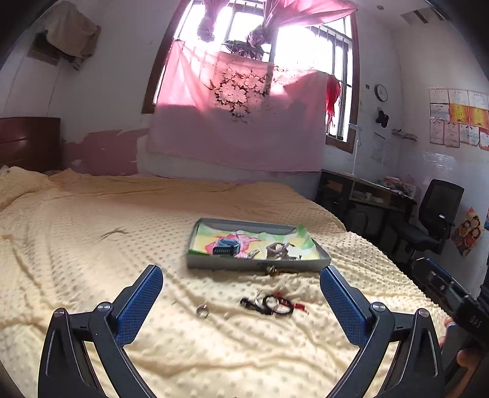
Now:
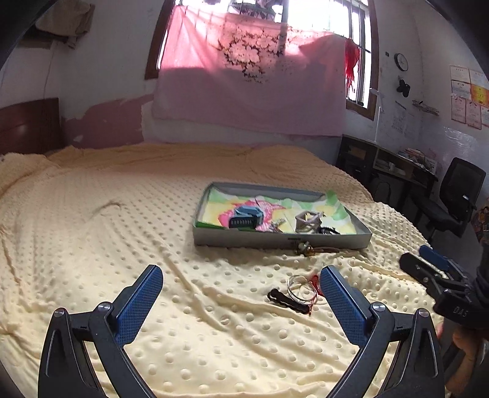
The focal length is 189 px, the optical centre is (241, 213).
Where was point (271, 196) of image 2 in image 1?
[249, 230]
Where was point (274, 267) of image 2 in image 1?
[246, 283]
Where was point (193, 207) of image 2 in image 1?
[185, 238]
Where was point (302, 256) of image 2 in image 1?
[268, 276]
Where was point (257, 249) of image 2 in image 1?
[235, 270]
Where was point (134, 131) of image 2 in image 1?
[129, 162]
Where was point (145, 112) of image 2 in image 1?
[141, 145]
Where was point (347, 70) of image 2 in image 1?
[328, 107]
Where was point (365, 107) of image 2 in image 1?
[345, 141]
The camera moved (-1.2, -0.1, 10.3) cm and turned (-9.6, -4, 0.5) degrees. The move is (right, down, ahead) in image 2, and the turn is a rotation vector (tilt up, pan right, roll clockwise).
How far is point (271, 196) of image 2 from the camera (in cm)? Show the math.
Same point in image 1: (249, 230)
Lens distortion: small
With the camera's turn undone = (249, 230) rotated by (9.6, 4, -0.5) degrees = (262, 198)
Disparity in x = 262 - 271 = -9 px, too small to triangulate
Depth by eye ~ 52.2 cm
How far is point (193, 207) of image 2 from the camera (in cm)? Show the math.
Same point in image 1: (185, 238)
Lens distortion: small
With the camera's turn undone = (185, 238) rotated by (9.6, 4, -0.5) degrees = (200, 206)
Disparity in x = 200 - 193 = 7 px, too small to triangulate
Depth by eye ~ 41.8 cm
